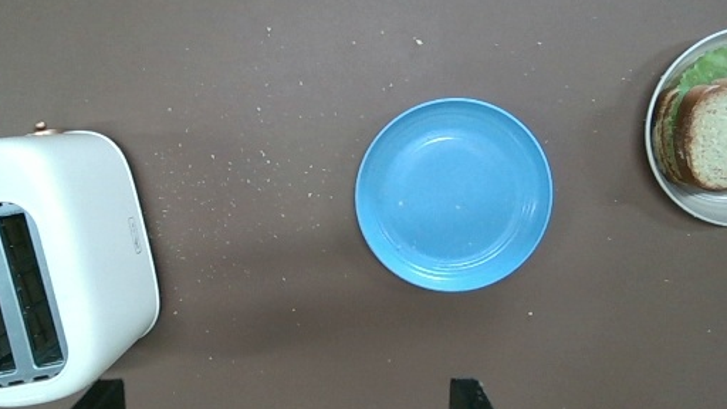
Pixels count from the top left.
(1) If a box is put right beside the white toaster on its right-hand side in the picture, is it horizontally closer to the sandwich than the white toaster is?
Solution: yes
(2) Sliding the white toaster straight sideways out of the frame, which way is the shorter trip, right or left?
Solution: left
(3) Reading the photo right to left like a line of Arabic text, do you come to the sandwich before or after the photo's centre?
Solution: before
